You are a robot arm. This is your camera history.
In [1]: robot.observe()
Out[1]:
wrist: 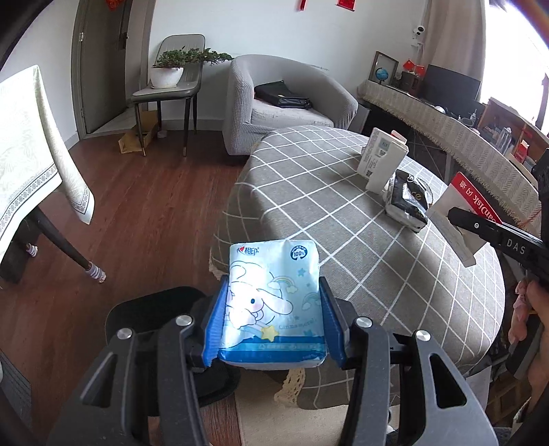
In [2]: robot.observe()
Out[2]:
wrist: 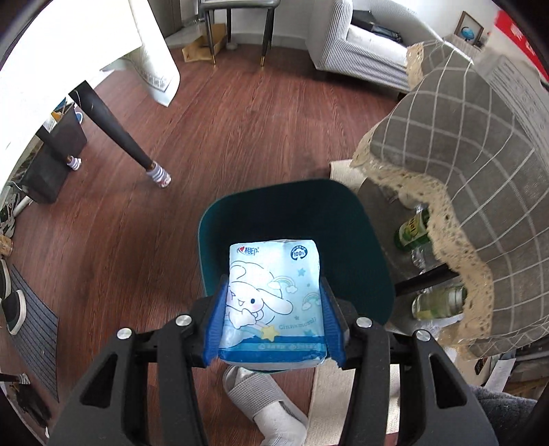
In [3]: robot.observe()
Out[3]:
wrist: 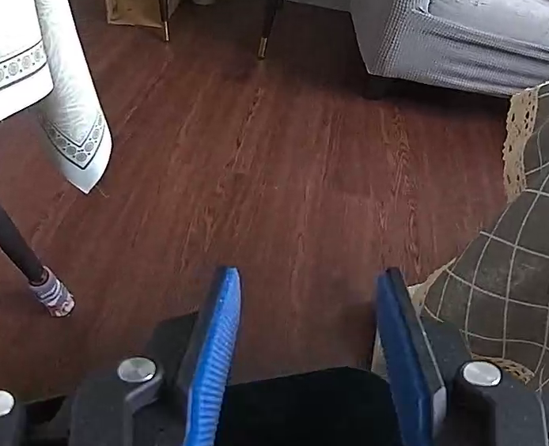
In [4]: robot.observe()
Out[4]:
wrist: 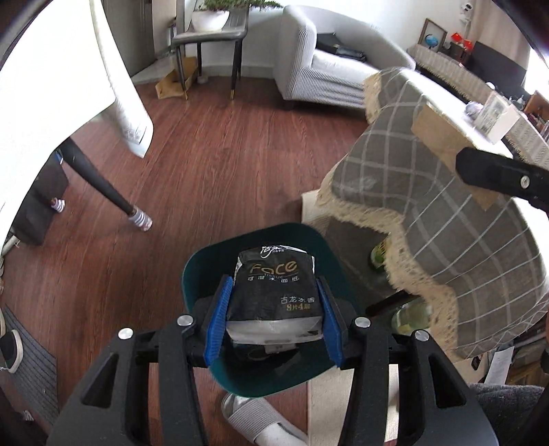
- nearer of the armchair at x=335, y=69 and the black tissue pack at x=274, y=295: the black tissue pack
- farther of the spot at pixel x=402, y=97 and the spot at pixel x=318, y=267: the spot at pixel x=318, y=267
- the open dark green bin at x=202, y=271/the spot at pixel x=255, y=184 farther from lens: the spot at pixel x=255, y=184
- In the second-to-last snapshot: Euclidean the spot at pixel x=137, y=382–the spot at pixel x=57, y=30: 16.0 inches
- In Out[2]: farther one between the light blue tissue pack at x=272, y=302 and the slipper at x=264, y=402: the slipper
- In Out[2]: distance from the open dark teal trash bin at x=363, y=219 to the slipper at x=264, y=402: 15.7 inches
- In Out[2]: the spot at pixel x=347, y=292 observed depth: 13.5 inches
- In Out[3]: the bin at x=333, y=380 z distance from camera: 16.9 inches
